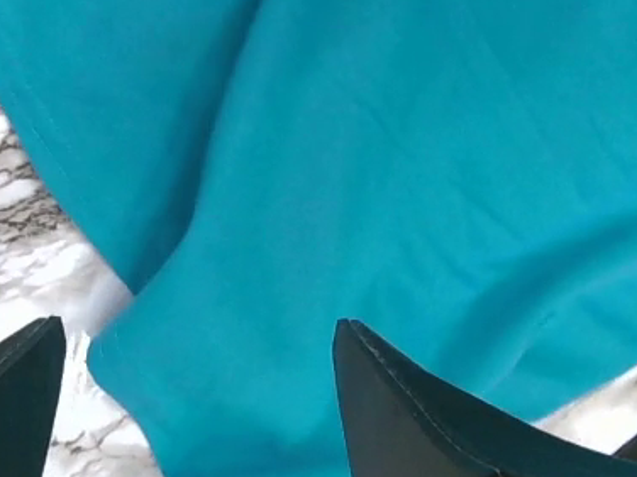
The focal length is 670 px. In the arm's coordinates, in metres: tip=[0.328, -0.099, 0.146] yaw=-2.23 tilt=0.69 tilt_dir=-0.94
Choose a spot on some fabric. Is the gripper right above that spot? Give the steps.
Fabric: pixel (427, 88)
Where the gripper would land: (141, 230)
Error right in the picture ≈ 0.118 m
Error up in the picture ≈ 0.056 m
Picture right, in the arm's axes = (cos(yaw), sin(yaw)) = (cos(-2.23), sin(-2.23)) = (-0.612, -0.790)
Picture up, in the arm's axes = (-sin(yaw), cos(yaw)) = (0.790, -0.612)
Move = error right × picture right + error up × picture up = 0.118 × (-0.612, -0.790) + 0.056 × (0.790, -0.612) = (-0.028, -0.127) m
Goal = tip + move = (0.328, -0.099) + (-0.028, -0.127) = (0.300, -0.226) m
Length of the move = √((-0.028)² + (-0.127)²) = 0.130 m
Lined up (within 0.02 m)? 0.130 ≥ 0.02, so no
